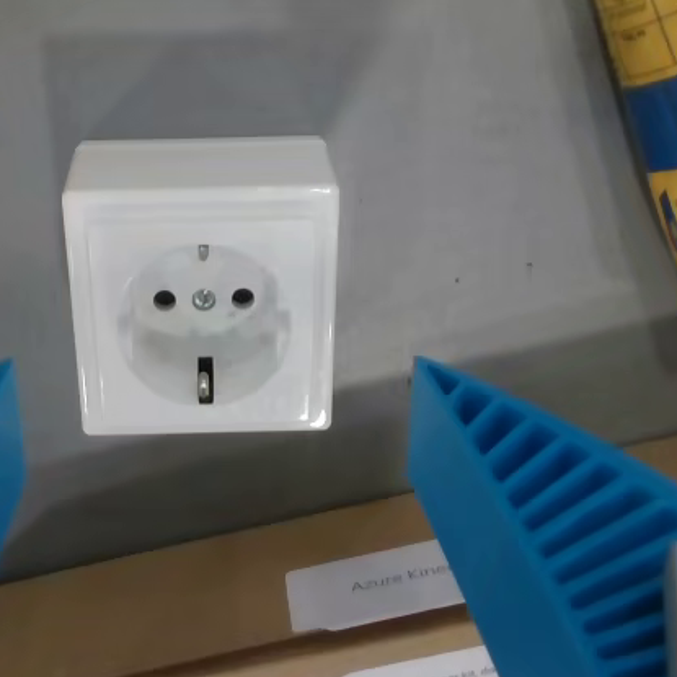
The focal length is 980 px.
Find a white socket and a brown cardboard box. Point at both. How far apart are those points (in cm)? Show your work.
White socket: pixel (199, 238), depth ≈ 21.5 cm
Brown cardboard box: pixel (170, 630), depth ≈ 27.0 cm
Offset in the image plane ≈ 10.0 cm
Depth offset = 27.0 − 21.5 = 5.5 cm
Total distance = √(offset in the image plane² + depth offset²) = √(10.0² + 5.5²) = 11.4 cm
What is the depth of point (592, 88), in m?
0.249
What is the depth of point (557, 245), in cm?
26.8
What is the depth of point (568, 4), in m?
0.240
